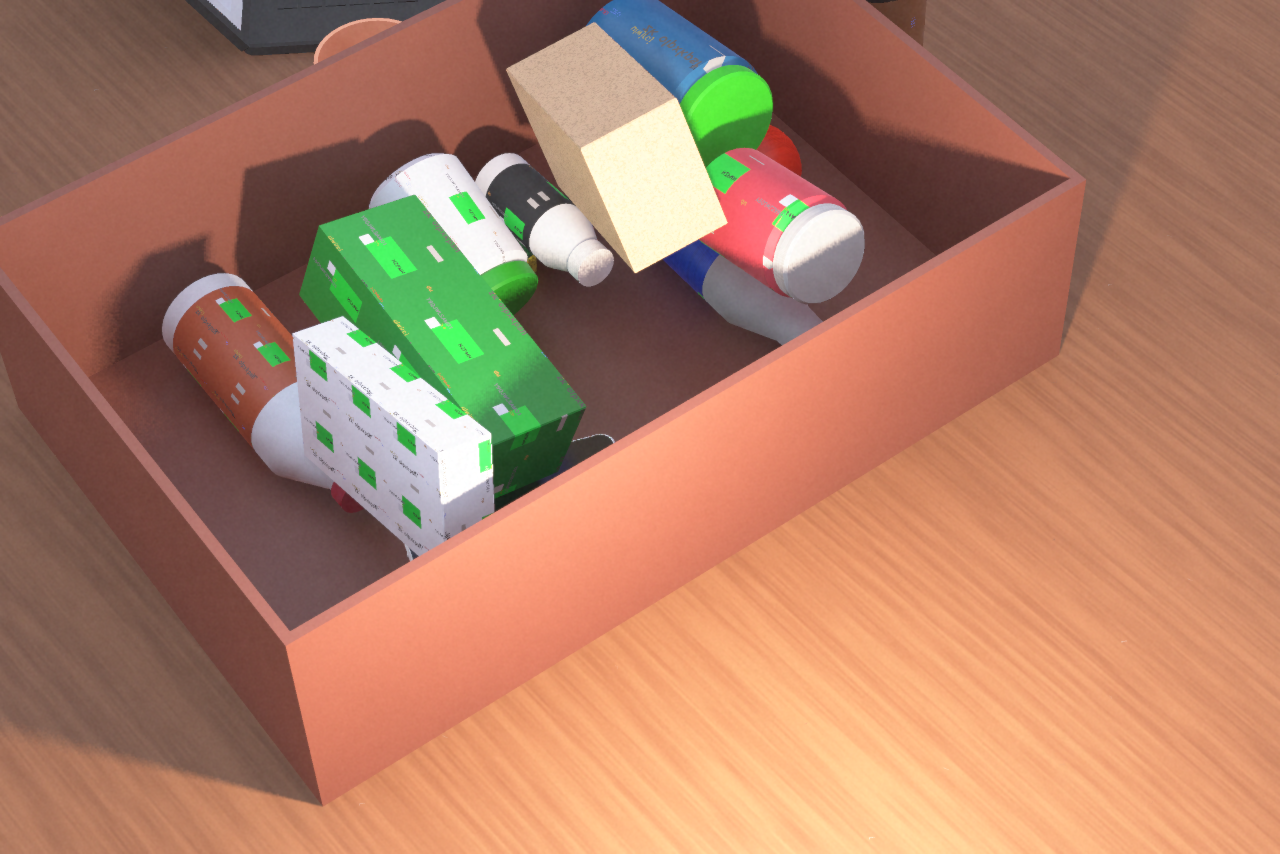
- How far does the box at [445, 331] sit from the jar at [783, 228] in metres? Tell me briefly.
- roughly 0.23 meters
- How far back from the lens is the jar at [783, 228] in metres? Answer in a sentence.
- The depth is 1.62 meters.
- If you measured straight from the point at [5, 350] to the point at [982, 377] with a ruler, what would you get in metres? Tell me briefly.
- About 0.65 meters apart.
